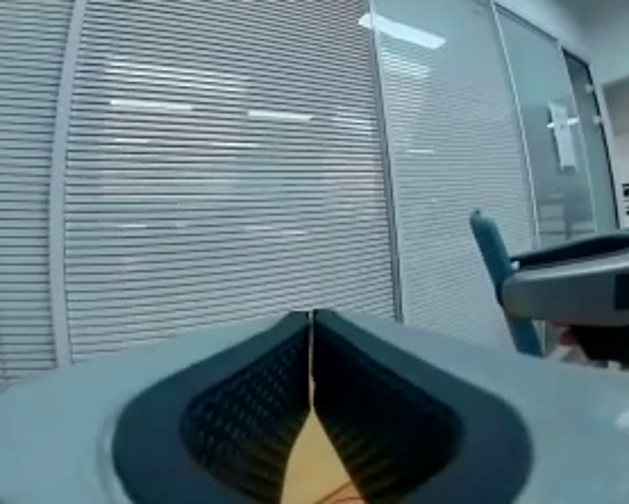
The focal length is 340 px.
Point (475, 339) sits 1600 mm from the camera.
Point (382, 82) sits 1263 mm from the camera.
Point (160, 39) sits 849 mm from the camera.
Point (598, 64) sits 2621 mm from the camera.
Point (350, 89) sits 1195 mm from the camera.
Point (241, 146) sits 1012 mm from the camera.
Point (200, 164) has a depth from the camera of 958 mm.
